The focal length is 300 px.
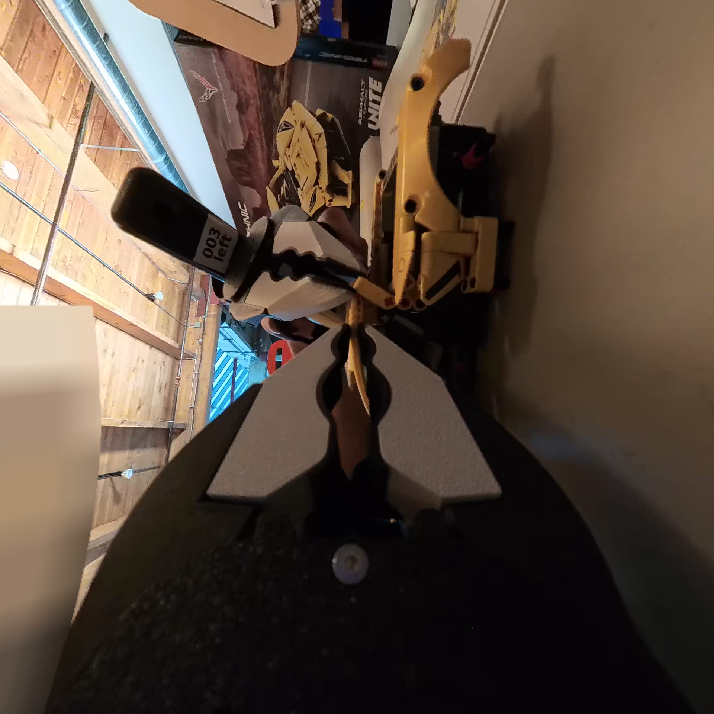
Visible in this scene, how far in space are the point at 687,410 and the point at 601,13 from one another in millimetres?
115

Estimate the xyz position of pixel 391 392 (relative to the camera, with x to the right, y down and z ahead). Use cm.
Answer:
(1.1, 1.1, 9.2)

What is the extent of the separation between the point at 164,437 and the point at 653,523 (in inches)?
233.75

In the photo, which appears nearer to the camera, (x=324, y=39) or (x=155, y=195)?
(x=155, y=195)

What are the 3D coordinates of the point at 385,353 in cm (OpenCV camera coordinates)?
(1.0, -0.1, 11.0)

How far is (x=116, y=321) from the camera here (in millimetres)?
3635

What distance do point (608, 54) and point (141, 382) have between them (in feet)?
17.569

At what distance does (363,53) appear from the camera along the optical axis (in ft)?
1.204

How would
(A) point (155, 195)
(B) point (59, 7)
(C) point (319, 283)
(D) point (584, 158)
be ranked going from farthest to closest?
(B) point (59, 7) → (A) point (155, 195) → (C) point (319, 283) → (D) point (584, 158)

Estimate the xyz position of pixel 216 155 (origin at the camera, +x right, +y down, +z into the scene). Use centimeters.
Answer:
(-21.5, -30.8, 45.9)

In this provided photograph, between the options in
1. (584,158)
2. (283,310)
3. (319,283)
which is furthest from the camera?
(283,310)

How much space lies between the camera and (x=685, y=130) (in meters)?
0.067

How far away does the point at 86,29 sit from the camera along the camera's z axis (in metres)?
2.285

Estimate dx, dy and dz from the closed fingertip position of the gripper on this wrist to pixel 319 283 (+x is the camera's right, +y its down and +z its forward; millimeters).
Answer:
(-18, -23, 2)

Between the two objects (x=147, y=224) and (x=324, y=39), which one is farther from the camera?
(x=324, y=39)

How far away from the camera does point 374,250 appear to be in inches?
6.93

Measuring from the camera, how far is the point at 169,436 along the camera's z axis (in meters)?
4.990

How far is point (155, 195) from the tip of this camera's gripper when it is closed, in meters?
0.168

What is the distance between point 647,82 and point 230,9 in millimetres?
414

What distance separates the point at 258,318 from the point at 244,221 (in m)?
0.457

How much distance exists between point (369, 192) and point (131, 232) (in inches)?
10.03

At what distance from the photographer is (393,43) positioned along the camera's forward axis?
40.0cm

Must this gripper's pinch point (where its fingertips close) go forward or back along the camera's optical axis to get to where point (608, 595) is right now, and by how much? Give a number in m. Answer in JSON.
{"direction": "back", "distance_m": 0.103}

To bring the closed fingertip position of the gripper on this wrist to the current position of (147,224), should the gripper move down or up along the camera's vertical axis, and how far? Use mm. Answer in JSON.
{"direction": "up", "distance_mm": 74}

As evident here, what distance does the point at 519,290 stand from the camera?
0.406ft

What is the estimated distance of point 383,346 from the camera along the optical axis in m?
0.114

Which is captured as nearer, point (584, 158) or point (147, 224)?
point (584, 158)
